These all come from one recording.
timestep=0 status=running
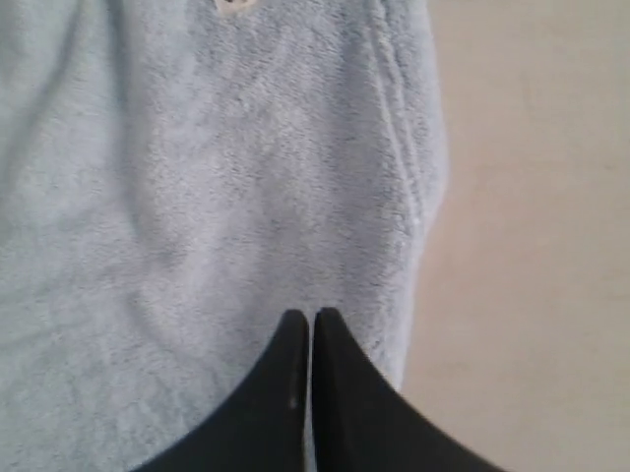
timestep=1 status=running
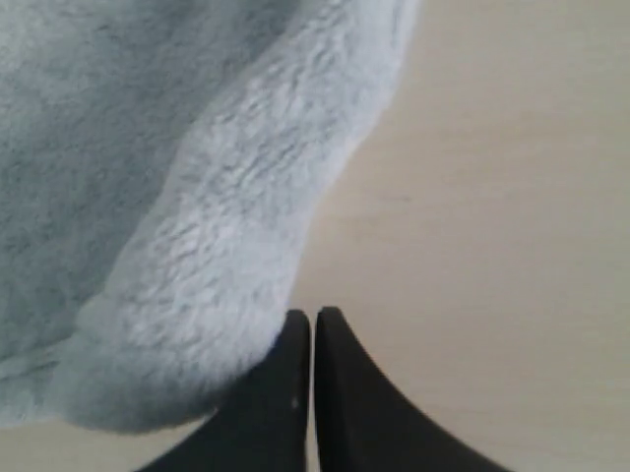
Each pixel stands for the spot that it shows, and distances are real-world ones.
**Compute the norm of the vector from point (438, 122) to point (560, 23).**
0.032 m.

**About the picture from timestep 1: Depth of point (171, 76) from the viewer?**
0.123 m.

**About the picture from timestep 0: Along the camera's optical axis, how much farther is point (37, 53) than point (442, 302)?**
0.031 m.

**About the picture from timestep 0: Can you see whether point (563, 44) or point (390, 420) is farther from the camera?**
Point (563, 44).

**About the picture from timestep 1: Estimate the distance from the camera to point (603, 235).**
0.115 m.

